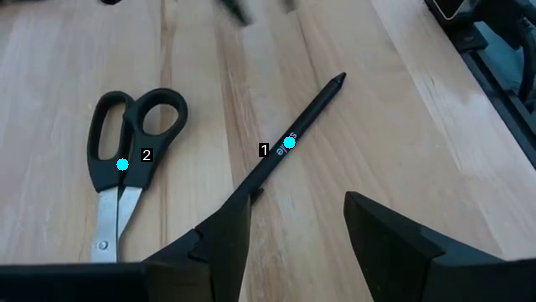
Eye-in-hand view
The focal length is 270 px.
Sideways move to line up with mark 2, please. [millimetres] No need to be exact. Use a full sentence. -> The TCP must translate sideways to align with mark 2, by 107 mm left.
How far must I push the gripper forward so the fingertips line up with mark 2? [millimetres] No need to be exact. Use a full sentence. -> In the pointing direction, the distance still to close between the jaws and mark 2 is 66 mm.
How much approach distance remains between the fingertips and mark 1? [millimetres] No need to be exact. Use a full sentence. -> The forward offset of mark 1 from the gripper's fingertips along the tool axis is 72 mm.
